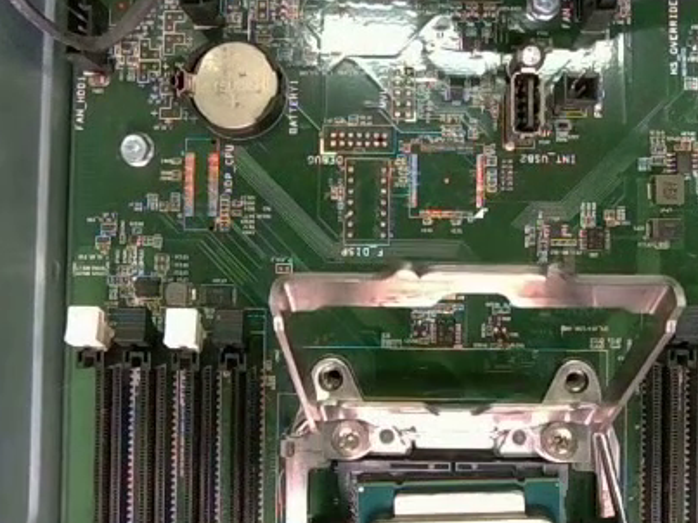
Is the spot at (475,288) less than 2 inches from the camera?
no
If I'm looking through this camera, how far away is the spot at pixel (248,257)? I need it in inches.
6.4 inches
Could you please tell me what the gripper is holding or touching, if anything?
No gripper can be seen in the photo, so nothing is visibly being held or touched.
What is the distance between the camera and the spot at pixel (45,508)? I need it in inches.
6.3 inches
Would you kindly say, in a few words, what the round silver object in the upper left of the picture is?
A coin cell battery
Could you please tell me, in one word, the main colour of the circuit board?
Green
